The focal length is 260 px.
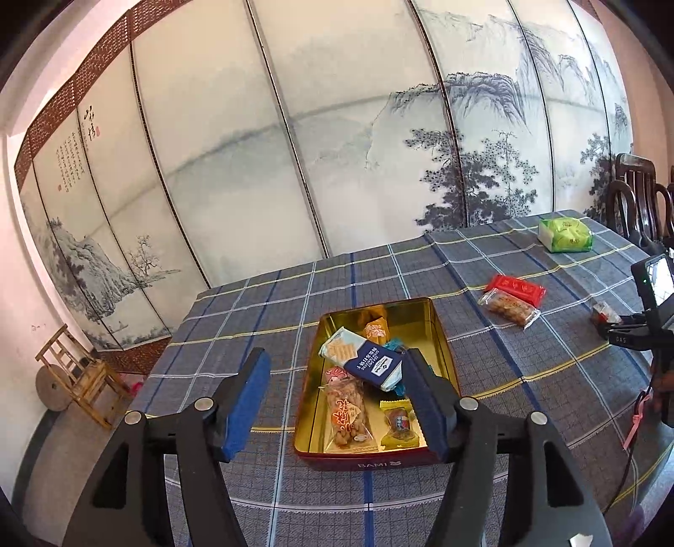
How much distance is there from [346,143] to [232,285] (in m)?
0.556

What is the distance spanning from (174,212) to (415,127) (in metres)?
0.881

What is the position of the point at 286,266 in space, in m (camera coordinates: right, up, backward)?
(-0.175, 0.070, -0.911)

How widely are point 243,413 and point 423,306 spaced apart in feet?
1.157

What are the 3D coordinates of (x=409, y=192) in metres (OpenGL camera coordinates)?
(0.234, 0.296, -0.761)

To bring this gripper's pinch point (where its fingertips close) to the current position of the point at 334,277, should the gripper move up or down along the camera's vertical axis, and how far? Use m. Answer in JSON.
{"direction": "up", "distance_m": 0.055}

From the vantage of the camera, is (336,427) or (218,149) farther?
(218,149)

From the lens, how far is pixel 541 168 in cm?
69.2

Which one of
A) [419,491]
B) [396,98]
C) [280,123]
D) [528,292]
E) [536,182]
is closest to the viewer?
[419,491]

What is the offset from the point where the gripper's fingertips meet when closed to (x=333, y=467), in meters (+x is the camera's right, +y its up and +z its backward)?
(-0.002, -0.156, -0.094)

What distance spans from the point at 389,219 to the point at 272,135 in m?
0.464

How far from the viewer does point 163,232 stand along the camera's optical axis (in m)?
0.856

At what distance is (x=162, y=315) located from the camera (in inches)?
44.74

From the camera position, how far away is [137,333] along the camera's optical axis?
1.197m

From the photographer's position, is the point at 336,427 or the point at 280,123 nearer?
the point at 336,427

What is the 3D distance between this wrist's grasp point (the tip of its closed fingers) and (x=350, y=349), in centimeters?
21.8

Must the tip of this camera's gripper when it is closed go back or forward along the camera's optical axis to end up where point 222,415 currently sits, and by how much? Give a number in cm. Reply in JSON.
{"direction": "back", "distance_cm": 6.2}

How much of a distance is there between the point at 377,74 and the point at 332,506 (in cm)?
94.2

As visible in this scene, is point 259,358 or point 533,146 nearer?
point 259,358

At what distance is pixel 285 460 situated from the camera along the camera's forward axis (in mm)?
257

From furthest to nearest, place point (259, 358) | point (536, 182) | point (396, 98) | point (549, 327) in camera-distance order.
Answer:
point (536, 182), point (396, 98), point (549, 327), point (259, 358)

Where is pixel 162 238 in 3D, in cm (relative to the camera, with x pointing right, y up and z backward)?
(-70.5, 19.4, -87.4)

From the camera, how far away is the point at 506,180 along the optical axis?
721mm

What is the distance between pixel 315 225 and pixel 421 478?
76.3cm

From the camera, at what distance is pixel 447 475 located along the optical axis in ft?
0.635

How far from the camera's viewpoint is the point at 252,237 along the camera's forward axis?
856 mm

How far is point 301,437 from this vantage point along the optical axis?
0.249 m
